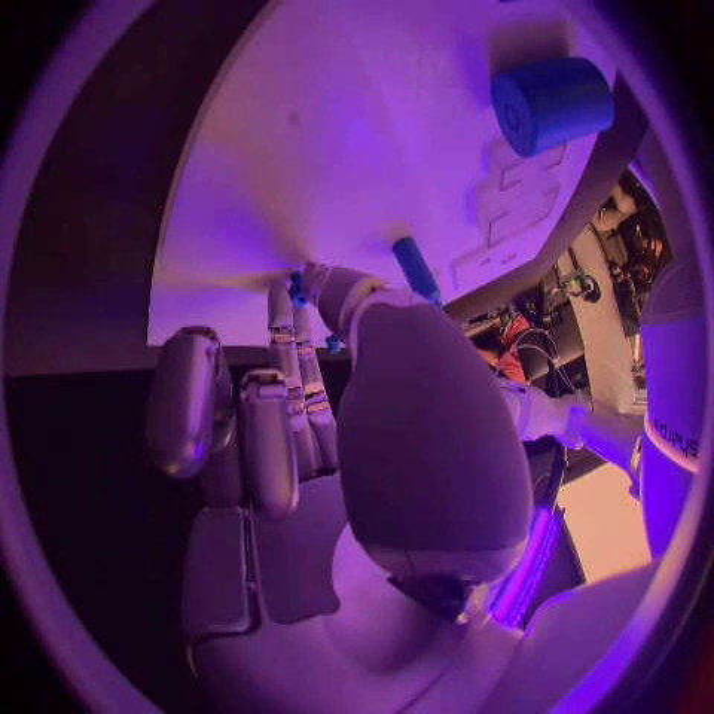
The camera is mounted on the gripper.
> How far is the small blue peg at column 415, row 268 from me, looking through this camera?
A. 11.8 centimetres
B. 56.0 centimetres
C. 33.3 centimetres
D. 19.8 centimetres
A.
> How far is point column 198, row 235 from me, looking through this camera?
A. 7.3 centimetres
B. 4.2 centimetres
A.
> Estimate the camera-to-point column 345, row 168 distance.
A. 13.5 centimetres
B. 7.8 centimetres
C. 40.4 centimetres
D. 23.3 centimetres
B.
